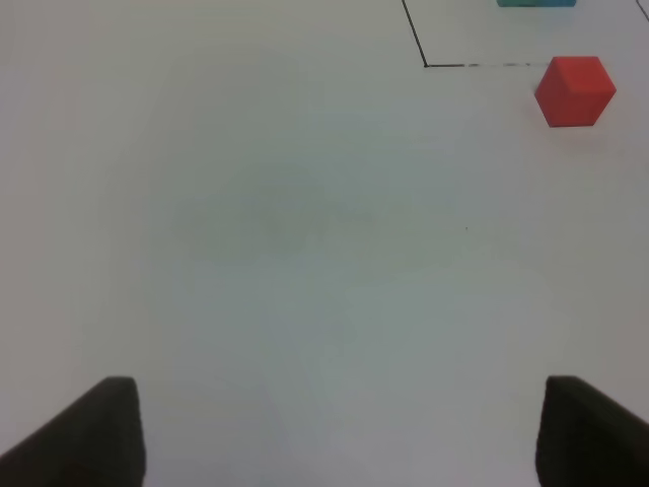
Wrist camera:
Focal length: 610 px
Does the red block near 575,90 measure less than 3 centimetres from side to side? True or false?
False
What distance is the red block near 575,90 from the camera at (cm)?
About 47.6 centimetres.
